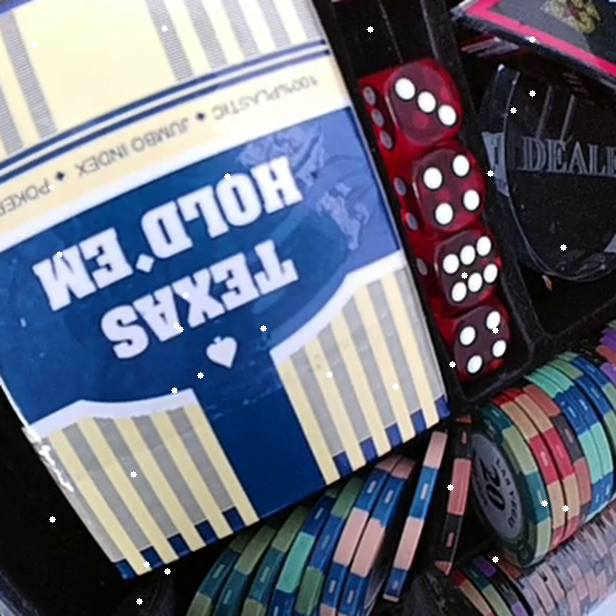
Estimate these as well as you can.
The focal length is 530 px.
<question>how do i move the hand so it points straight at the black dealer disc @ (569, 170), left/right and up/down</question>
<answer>Right: 6.4cm and up: 7.5cm.</answer>
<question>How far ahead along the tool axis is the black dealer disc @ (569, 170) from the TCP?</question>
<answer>Approx. 4.9cm.</answer>
